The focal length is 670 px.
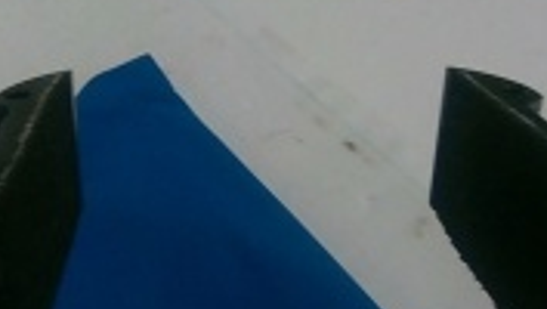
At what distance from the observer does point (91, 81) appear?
212 mm

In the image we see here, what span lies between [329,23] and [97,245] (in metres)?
0.11

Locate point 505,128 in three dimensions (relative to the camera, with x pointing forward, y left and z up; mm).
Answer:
(95, -31, 4)

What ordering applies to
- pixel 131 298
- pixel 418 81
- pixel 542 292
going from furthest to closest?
1. pixel 418 81
2. pixel 131 298
3. pixel 542 292

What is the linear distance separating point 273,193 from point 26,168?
120mm

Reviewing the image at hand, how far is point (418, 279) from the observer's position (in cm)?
18.5

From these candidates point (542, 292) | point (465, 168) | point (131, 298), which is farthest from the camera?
point (131, 298)

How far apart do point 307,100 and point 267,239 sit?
55 millimetres

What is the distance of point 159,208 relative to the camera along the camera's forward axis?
0.19 m

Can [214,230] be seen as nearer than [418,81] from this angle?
Yes

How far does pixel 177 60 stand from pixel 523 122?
15.5 cm

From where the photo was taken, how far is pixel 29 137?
0.09 m

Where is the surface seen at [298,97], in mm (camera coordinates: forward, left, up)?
(221, -7, 19)

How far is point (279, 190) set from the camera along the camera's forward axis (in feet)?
0.66

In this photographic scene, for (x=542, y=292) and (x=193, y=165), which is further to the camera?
(x=193, y=165)

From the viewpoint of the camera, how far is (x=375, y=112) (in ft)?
0.71

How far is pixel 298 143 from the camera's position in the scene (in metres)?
0.21

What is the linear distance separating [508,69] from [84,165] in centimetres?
13.9

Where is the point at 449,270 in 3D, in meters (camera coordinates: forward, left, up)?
(0.187, -0.046, -0.031)

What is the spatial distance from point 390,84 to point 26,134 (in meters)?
0.16

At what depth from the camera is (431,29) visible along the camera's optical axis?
9.40 inches

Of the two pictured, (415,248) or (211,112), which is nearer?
(415,248)

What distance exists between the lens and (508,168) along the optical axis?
95 mm
